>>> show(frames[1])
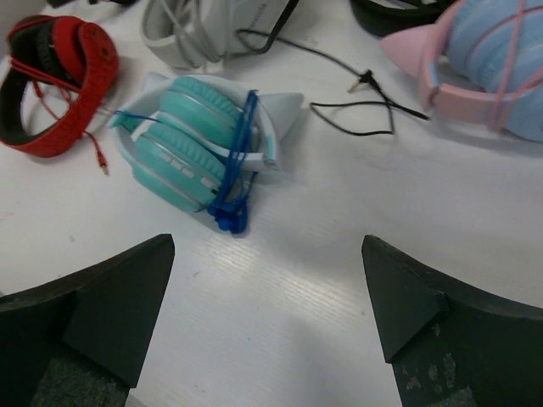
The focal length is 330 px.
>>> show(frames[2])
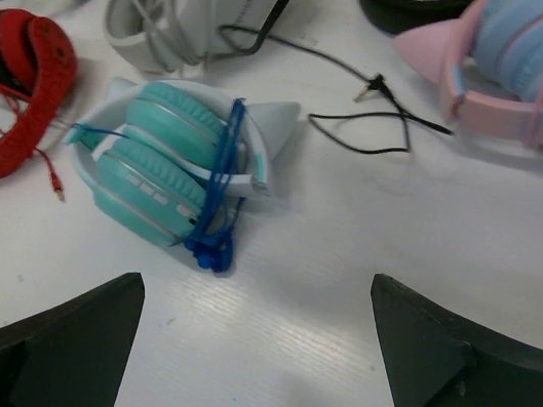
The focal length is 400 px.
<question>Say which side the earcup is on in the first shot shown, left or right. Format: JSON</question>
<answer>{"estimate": "left"}</answer>
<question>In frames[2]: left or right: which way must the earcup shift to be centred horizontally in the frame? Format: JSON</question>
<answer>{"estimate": "right"}</answer>
